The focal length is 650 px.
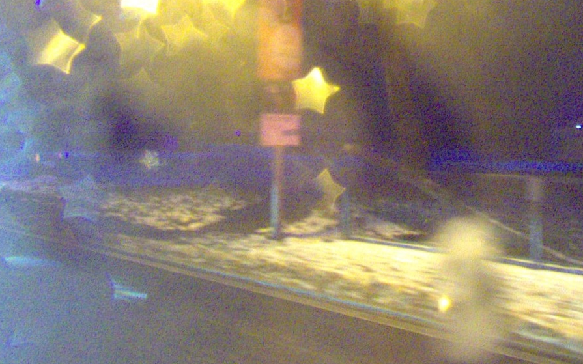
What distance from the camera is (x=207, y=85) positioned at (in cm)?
7082

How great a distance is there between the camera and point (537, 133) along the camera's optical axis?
174 feet

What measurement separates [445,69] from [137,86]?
24.5 meters

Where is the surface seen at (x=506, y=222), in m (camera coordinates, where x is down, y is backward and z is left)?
(0.69, -11.27, -3.80)

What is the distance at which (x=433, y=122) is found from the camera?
1238 cm

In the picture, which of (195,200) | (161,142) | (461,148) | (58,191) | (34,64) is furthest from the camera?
(34,64)

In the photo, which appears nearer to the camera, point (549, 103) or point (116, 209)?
point (116, 209)

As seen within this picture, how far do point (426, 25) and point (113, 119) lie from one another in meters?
31.3

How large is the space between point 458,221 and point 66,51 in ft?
219

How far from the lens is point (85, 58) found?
77512 millimetres

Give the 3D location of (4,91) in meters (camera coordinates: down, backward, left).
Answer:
(-8.71, -65.57, 27.65)

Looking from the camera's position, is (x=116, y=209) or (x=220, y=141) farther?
(x=220, y=141)

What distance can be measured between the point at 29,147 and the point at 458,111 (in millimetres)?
35039

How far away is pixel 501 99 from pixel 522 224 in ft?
128

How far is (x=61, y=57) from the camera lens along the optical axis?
73935 millimetres

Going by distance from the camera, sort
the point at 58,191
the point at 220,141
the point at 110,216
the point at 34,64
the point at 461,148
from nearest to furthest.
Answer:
the point at 110,216 < the point at 58,191 < the point at 461,148 < the point at 34,64 < the point at 220,141

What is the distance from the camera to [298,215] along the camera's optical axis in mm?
10851

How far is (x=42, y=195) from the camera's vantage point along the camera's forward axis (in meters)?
14.2

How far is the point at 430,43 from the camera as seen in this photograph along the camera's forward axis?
56.0 feet

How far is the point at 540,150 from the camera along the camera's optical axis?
158 ft

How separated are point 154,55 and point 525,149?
30.3 metres

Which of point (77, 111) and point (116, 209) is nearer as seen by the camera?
point (116, 209)

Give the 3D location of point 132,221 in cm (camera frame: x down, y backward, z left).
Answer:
(59, -1091, 252)
